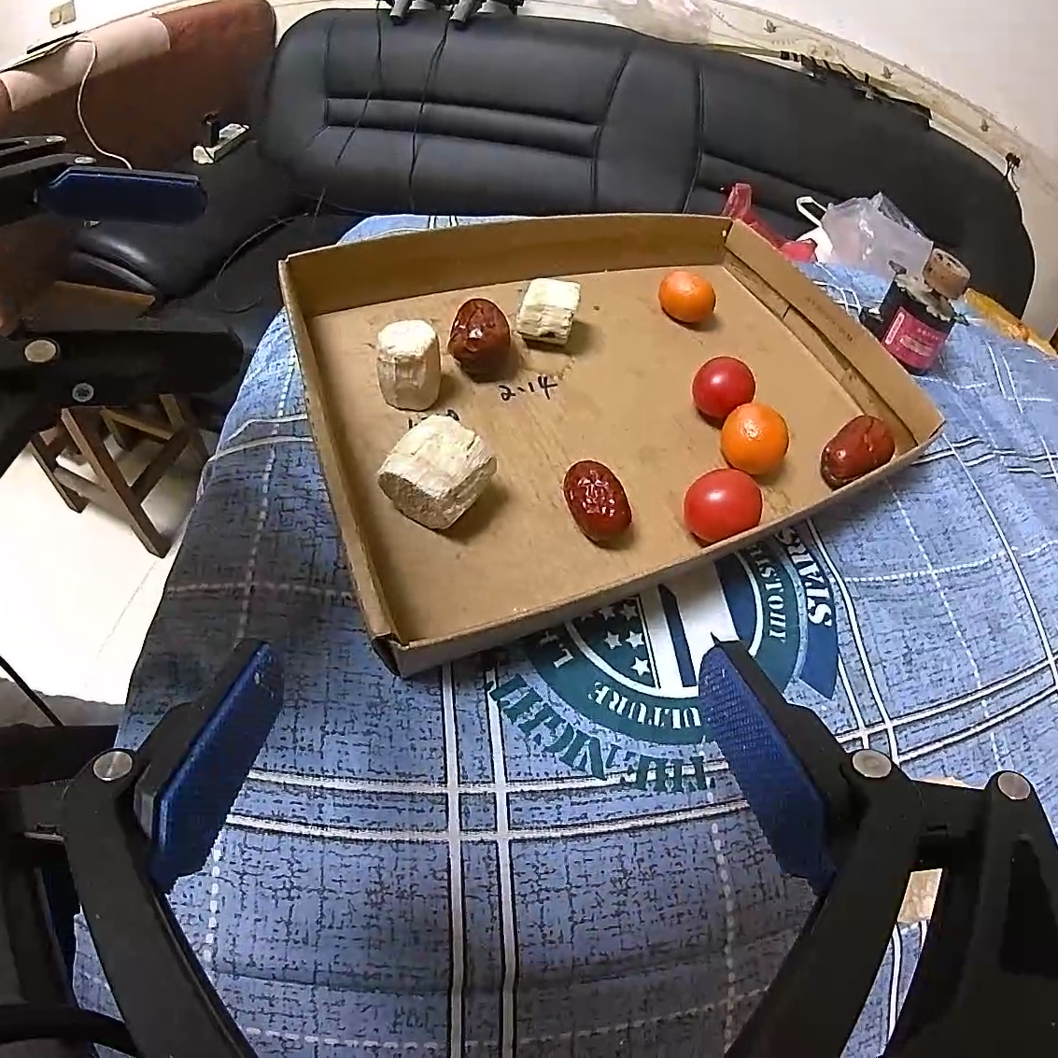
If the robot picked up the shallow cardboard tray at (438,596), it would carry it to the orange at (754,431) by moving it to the right in the frame.
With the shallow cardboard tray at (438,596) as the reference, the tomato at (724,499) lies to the right in the picture.
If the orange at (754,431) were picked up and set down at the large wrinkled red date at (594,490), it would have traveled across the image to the left.
